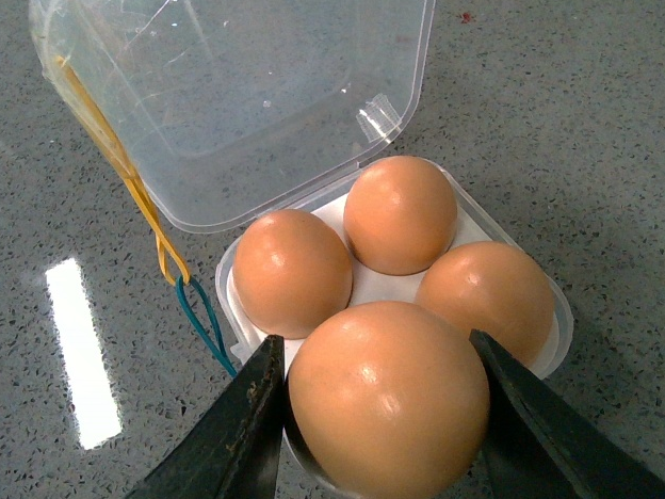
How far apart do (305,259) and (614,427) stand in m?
0.121

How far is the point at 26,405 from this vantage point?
17.5 centimetres

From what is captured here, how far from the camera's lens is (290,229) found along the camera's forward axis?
13.4 cm

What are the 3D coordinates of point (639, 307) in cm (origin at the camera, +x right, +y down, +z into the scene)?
(12.0, 2.3, 16.4)

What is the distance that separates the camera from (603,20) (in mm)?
257

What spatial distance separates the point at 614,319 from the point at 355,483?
0.138 meters

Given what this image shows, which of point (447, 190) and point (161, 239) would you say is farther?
point (447, 190)

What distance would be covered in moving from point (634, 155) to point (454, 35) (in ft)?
0.432

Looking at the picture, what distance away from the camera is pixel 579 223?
18.6 centimetres

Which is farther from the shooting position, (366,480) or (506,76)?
(506,76)

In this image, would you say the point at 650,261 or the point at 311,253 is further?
the point at 650,261

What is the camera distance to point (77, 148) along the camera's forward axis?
257 millimetres

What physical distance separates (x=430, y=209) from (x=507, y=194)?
8.0 centimetres

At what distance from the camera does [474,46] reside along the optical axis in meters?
0.262

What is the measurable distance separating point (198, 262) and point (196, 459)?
14.8 cm

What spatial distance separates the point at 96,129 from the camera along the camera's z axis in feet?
0.339

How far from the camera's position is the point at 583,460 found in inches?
2.45

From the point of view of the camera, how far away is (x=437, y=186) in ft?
0.469

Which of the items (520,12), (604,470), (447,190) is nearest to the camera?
(604,470)

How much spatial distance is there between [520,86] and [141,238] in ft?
0.723

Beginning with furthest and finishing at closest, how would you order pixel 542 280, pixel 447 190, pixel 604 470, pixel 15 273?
pixel 15 273, pixel 447 190, pixel 542 280, pixel 604 470

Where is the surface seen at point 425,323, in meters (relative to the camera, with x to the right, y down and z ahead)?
(0.019, 0.015, 0.084)

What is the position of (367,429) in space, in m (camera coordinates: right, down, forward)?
(0.006, 0.031, 0.074)
